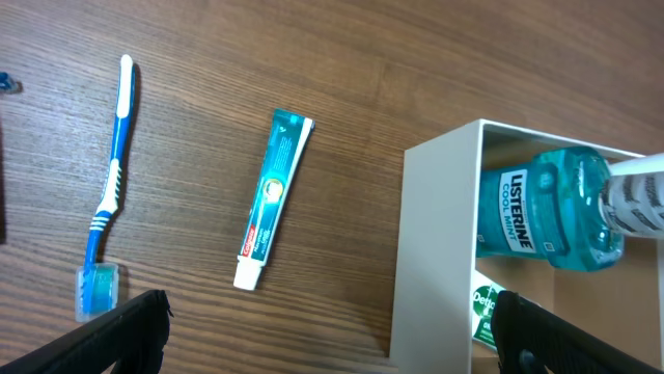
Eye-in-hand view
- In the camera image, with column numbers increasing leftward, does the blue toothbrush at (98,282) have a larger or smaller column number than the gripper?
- larger
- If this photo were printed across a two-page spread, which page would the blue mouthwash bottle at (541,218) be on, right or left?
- right
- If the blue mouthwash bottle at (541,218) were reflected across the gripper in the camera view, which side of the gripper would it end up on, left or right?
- left
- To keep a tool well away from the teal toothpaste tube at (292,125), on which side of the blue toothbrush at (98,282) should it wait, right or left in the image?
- left
